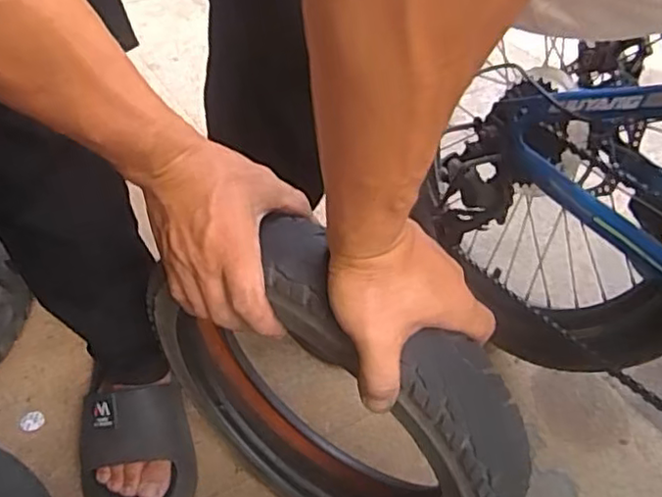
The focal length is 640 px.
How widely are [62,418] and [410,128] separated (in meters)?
0.579

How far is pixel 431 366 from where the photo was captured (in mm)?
387

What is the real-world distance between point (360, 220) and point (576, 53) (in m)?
0.474

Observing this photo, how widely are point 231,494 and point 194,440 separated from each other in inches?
2.88

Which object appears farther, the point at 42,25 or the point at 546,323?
the point at 546,323

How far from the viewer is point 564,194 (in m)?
0.603

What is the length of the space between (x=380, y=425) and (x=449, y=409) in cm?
32.8

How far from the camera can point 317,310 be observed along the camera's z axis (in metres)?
0.392

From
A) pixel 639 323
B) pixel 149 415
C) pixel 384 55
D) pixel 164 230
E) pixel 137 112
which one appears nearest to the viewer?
pixel 384 55

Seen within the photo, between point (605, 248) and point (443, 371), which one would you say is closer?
point (443, 371)

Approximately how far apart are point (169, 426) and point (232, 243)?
1.097ft

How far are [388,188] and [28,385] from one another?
0.579 meters

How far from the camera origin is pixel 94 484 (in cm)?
61.7

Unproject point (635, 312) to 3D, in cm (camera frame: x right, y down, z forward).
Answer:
(27.3, 5.9, 58.6)

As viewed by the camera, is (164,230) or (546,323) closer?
(164,230)

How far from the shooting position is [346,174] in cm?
31.8

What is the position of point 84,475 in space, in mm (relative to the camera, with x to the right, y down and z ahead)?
(-253, 233, 623)

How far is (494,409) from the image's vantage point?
412 millimetres

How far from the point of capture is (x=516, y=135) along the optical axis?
2.109 ft

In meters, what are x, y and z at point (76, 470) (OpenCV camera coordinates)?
(-0.271, 0.236, 0.648)

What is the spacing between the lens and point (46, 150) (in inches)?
19.08

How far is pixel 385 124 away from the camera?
281mm

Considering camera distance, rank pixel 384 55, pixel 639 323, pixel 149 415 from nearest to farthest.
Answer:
1. pixel 384 55
2. pixel 639 323
3. pixel 149 415
